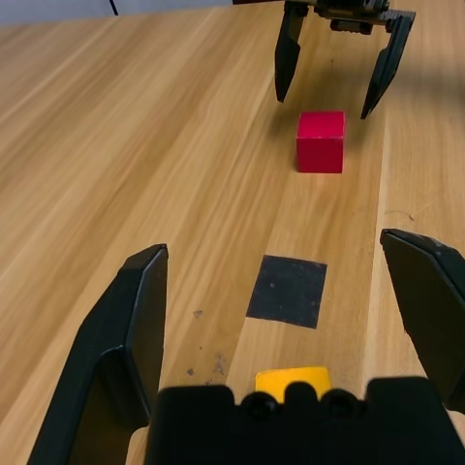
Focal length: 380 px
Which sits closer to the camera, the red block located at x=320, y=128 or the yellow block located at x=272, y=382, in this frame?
The yellow block
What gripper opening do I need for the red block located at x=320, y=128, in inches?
About 1.5 in
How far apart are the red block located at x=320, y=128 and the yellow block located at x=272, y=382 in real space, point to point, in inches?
About 8.9 in
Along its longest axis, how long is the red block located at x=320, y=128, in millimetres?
About 55 mm
